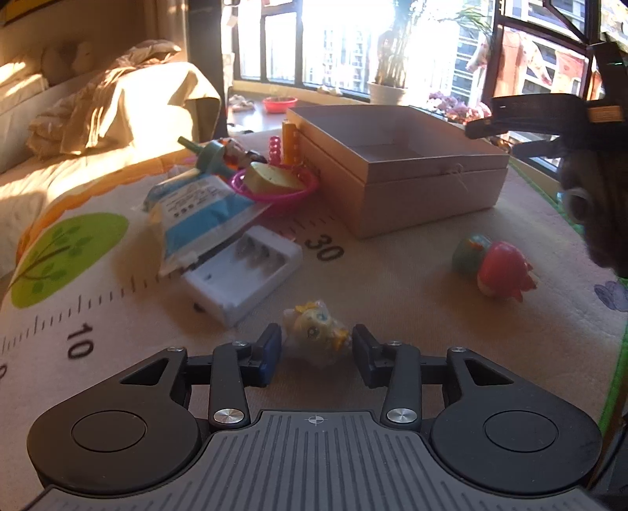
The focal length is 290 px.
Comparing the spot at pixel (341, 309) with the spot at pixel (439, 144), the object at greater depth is the spot at pixel (439, 144).
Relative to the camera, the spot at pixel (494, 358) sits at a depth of 157 mm.
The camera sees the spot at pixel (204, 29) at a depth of 1006 mm.
